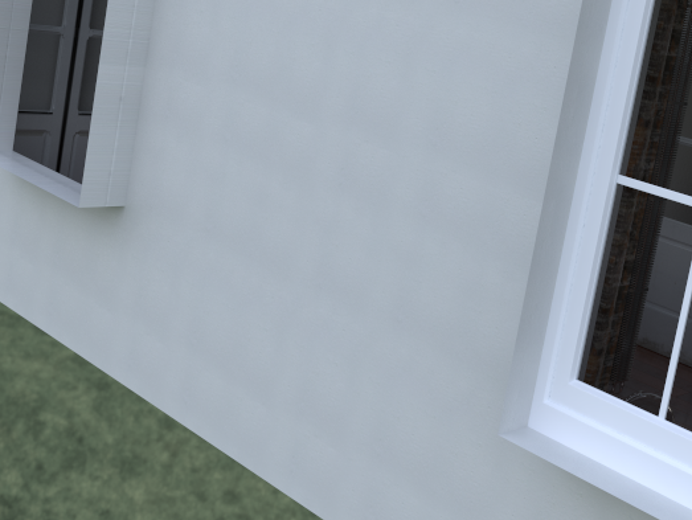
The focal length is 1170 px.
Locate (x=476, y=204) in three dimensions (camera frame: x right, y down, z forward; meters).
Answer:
(0.39, -0.16, 3.48)

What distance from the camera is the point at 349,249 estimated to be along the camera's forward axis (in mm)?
3893

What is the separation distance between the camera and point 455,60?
3.50 metres

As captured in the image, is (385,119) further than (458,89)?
Yes

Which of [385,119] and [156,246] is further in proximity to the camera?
[156,246]

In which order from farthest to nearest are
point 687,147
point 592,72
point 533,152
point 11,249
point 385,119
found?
point 687,147, point 11,249, point 385,119, point 533,152, point 592,72

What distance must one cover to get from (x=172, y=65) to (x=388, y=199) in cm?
127

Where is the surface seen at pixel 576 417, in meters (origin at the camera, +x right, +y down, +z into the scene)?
(0.61, 0.41, 3.10)

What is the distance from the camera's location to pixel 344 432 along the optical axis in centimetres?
396

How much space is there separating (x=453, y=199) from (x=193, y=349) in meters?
1.44

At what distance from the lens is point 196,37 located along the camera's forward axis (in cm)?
444

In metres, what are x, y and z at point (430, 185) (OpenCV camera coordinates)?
(0.26, -0.23, 3.61)

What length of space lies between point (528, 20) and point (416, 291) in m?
0.93

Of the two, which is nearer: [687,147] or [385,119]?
[385,119]

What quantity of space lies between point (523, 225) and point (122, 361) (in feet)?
7.06

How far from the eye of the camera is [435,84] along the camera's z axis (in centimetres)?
357

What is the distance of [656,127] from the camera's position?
15.0 ft

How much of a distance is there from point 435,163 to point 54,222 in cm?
226

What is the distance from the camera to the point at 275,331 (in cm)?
419

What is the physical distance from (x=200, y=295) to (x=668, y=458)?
211 centimetres

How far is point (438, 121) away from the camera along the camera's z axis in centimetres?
357

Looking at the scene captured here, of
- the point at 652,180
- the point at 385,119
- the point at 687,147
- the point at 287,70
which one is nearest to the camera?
the point at 385,119

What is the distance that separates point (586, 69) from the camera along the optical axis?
9.62ft
